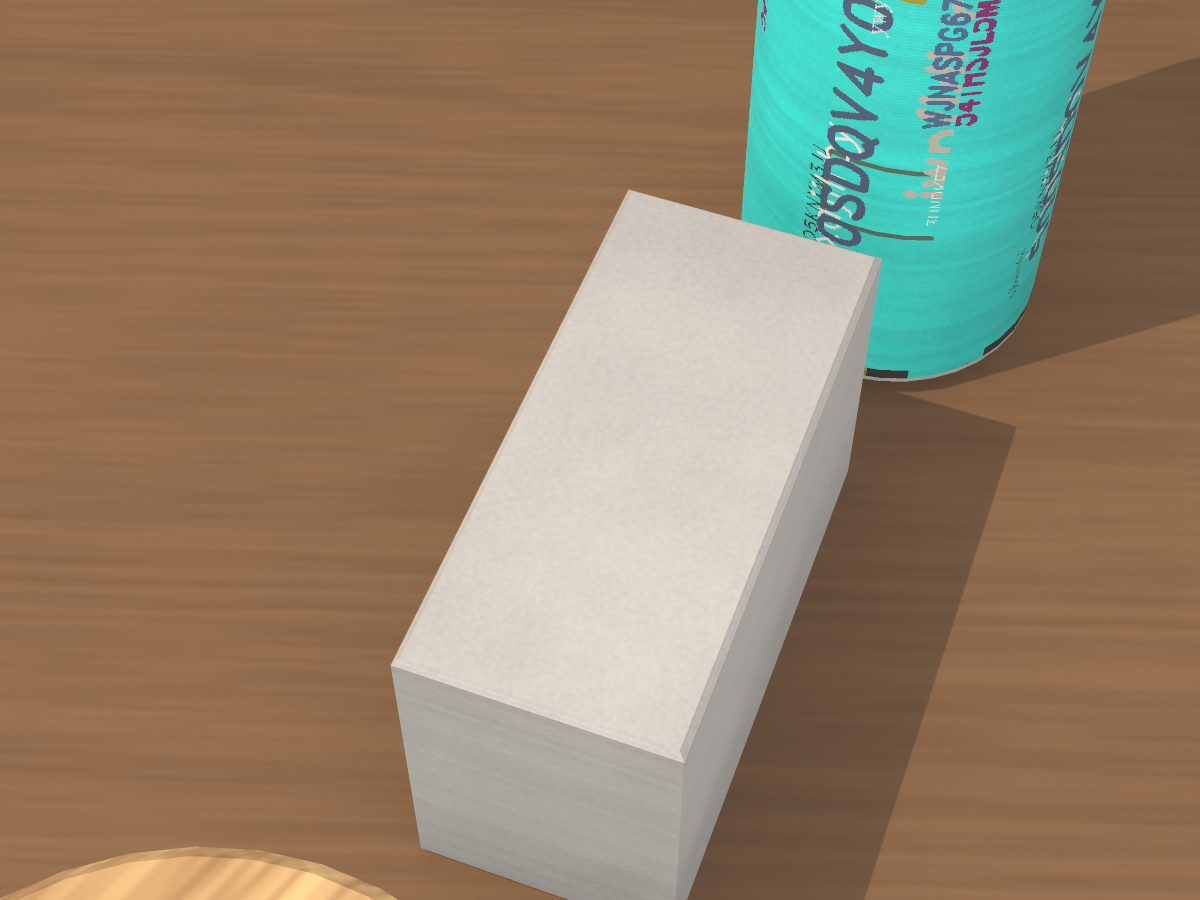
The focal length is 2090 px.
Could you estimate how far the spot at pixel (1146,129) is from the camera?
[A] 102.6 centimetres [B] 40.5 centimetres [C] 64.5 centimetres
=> B
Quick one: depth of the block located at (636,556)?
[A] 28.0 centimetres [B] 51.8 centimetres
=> A
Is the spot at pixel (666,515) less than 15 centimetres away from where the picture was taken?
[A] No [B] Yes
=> A
